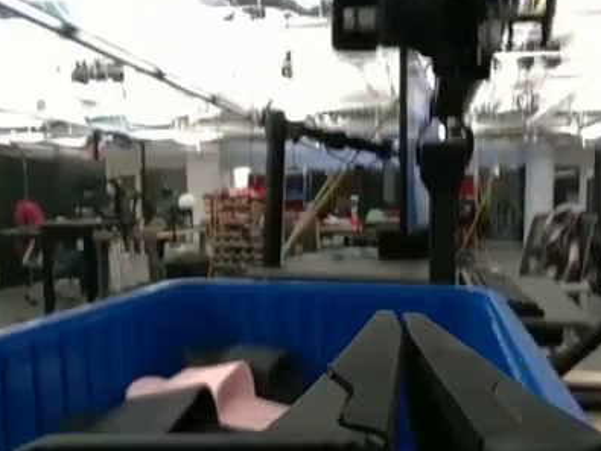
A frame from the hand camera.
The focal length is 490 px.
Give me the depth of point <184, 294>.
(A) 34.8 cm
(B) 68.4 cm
B
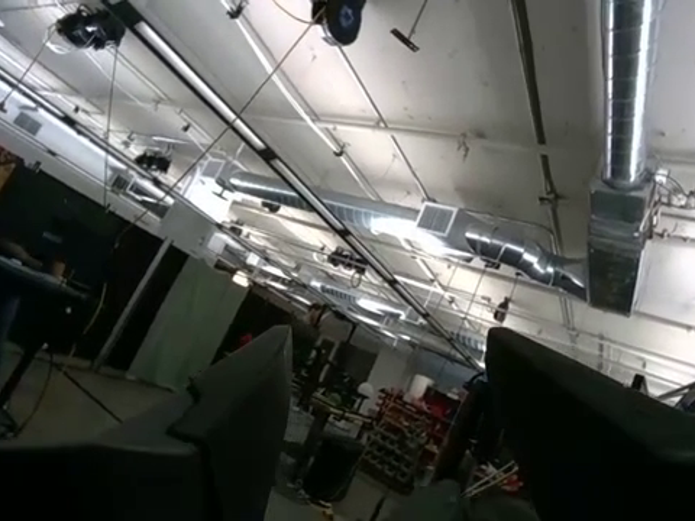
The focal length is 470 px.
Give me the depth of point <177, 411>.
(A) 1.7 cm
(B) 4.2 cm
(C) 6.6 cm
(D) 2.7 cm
C
